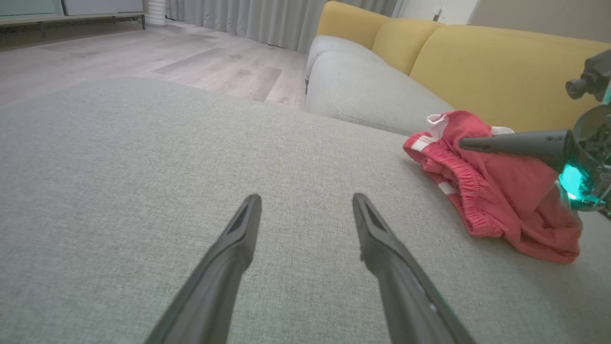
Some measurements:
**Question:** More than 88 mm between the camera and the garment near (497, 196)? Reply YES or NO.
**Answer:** YES

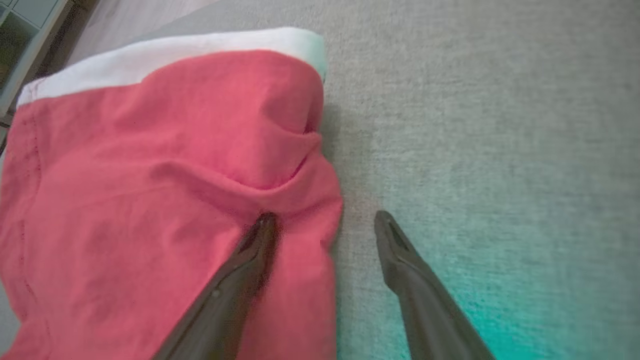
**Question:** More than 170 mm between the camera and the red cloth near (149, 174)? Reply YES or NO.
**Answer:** NO

